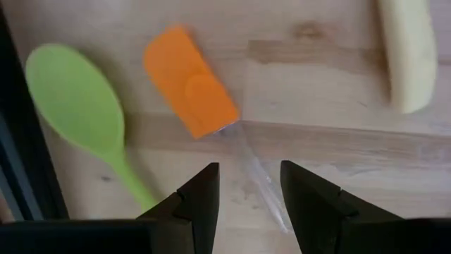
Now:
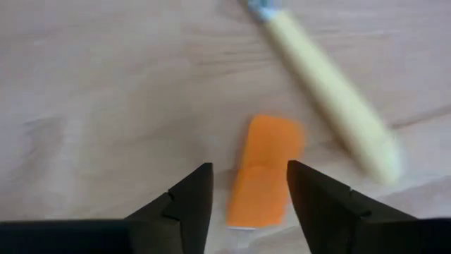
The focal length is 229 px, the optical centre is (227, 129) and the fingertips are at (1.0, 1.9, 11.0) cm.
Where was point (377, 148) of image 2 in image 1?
[418, 68]
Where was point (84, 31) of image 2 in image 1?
out of view
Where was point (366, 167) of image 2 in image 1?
[397, 90]
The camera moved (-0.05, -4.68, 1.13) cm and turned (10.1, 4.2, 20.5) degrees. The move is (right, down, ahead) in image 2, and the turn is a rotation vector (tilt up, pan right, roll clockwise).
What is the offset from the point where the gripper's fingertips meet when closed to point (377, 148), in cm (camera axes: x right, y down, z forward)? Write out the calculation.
In image 1: (418, 68)
Lens distortion: small
Corrected for the turn = (418, 68) rotated by (-10.1, -4.2, -20.5) degrees = (360, 58)
Disparity in y = 58 - 148 = -90 px
Pixels from centre = 58 - 129 = -71 px
Depth = (focal length * move down - pixels from centre * move ahead) / disparity = (229 * (-4.68) - (-71) * 1.13) / (-90) = (-1071.72 - (-80.23)) / (-90) = -991.49 / (-90) = 11.0 cm
Right of the camera = (x - centre x) * depth / focal length = (377 - 227) * 11.0 / 229 = 7.2 cm
Down from the camera = (y - centre y) * depth / focal length = (148 - 129) * 11.0 / 229 = 0.9 cm
Offset = (right, down, depth) - fingertips = (7.2, 0.9, 11.0) - (1.0, 1.9, 11.0) = (6.2, -1.0, 0.0) cm
If I closed now, would that point be between the fingertips? no
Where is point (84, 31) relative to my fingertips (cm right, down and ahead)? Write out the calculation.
In image 1: out of view, so can't triangulate
Depth ~ 9.4 cm
Right of the camera = (x - centre x) * depth / focal length = (84 - 227) * 9.4 / 229 = -5.9 cm
Down from the camera = (y - centre y) * depth / focal length = (31 - 129) * 9.4 / 229 = -4.0 cm
Offset = (right, down, depth) - fingertips = (-5.9, -4.0, 9.4) - (1.0, 1.9, 11.0) = (-6.9, -5.9, -1.6) cm
If I closed now, would that point be between the fingertips? no
